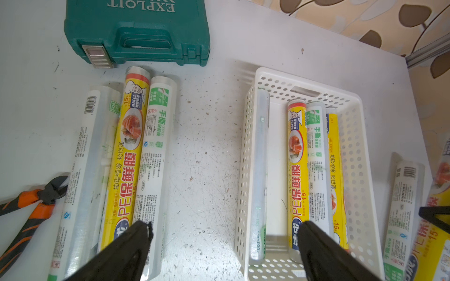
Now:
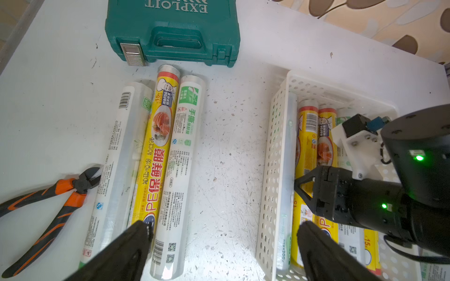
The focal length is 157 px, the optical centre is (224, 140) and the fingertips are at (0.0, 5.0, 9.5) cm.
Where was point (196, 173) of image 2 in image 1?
[171, 174]
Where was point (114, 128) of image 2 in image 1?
[80, 134]
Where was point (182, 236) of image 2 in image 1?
[157, 238]
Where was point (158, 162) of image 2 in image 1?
[129, 166]
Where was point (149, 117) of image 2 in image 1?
[118, 121]
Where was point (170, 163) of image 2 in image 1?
[142, 166]
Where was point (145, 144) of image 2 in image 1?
[115, 148]
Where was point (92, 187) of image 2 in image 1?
[60, 197]
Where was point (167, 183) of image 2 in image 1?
[140, 186]
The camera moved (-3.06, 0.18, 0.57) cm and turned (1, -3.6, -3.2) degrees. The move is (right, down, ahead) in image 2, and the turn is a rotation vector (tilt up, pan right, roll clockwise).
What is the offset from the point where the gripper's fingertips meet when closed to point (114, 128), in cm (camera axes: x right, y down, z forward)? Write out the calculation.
Same point in image 1: (80, 134)
Lens distortion: small
Without the rotation = (80, 134) rotated by (-1, 3.6, 3.2) degrees = (98, 130)
Parallax in x = 98 - 114 = -16 px
Pixels from centre = 98 - 224 = -126 px
Depth = (focal length × move right - pixels from centre × move ahead) / parallax = (157 × (-3.06) - (-126) × 0.57) / (-16) = (-480.42 - (-71.82)) / (-16) = -408.6 / (-16) = 25.5 cm
Right of the camera ≈ -17.8 cm
Down from the camera ≈ -1.8 cm
From the fingertips = (right, down, depth) - fingertips = (-17.8, -1.8, 25.5) - (0.0, 5.0, 9.5) = (-17.8, -6.8, 16.0) cm
If I closed now, would that point be between the fingertips? no
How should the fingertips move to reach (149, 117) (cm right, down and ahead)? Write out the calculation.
Same point in image 1: (118, 121)
Lens distortion: small
Without the rotation = (118, 121) rotated by (-1, 3.6, 3.2) degrees = (133, 119)
Parallax in x = 133 - 149 = -16 px
Pixels from centre = 133 - 224 = -91 px
Depth = (focal length × move right - pixels from centre × move ahead) / parallax = (157 × (-3.06) - (-91) × 0.57) / (-16) = (-480.42 - (-51.87)) / (-16) = -428.55 / (-16) = 26.8 cm
Right of the camera ≈ -12.8 cm
Down from the camera ≈ -3.6 cm
From the fingertips = (right, down, depth) - fingertips = (-12.8, -3.6, 26.8) - (0.0, 5.0, 9.5) = (-12.8, -8.6, 17.3) cm
If I closed now, would that point be between the fingertips? no
